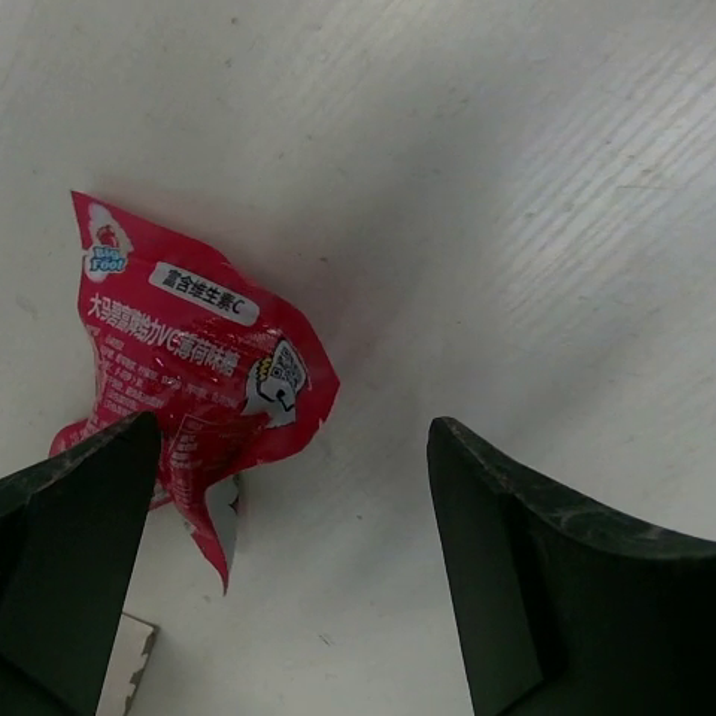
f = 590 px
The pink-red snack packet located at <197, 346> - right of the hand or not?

no

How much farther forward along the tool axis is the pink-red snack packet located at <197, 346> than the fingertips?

1.0 cm

